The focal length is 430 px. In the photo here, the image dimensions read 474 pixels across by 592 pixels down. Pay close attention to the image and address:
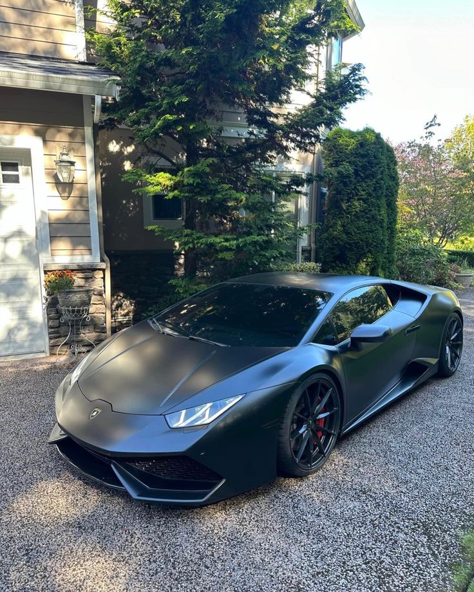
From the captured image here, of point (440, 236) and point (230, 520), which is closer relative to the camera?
point (230, 520)

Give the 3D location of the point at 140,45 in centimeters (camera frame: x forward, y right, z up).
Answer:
(492, -112, 290)

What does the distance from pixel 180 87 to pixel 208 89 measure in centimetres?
42

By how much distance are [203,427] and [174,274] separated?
18.2 ft

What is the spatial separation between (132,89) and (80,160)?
110cm

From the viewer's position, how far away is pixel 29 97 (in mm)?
4785

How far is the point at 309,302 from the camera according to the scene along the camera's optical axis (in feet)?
10.0

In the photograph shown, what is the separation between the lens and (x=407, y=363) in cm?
361

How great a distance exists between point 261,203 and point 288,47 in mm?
1840

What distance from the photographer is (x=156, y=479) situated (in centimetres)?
210

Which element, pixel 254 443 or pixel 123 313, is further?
pixel 123 313

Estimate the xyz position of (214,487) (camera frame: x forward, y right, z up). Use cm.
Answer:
(210, -11, -94)

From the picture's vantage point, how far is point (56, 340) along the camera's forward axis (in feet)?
17.0

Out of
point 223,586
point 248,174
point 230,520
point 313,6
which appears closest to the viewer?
point 223,586

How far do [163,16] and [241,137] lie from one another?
256 cm

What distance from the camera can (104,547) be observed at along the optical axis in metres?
2.00

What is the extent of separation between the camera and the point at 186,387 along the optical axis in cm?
231

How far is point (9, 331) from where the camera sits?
5105 mm

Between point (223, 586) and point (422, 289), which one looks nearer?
point (223, 586)

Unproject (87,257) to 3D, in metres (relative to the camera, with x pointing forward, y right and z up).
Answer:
(5.22, -1.83, 0.47)

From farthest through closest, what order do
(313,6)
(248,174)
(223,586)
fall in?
(248,174), (313,6), (223,586)

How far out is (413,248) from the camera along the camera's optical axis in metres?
10.2

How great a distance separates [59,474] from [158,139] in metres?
4.64
